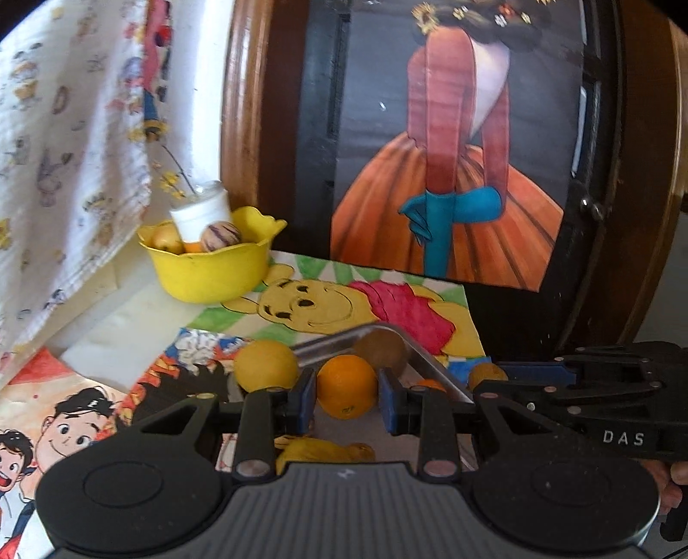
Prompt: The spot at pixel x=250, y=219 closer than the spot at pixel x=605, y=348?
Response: No.

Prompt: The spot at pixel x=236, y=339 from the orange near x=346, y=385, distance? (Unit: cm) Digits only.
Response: 24.3

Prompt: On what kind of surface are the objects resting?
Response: A surface covered with colorful cartoon pictures

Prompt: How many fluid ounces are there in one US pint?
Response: 16 fluid ounces

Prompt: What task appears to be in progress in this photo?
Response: The gripper appears to be picking up or placing a round orange fruit.

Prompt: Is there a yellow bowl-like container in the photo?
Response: Yes, there is.

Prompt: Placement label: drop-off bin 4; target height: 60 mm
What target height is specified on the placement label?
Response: 60 mm

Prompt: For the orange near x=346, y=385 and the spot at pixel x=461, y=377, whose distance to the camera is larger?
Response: spot at pixel x=461, y=377

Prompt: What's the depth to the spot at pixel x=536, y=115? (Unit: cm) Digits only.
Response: 57.6

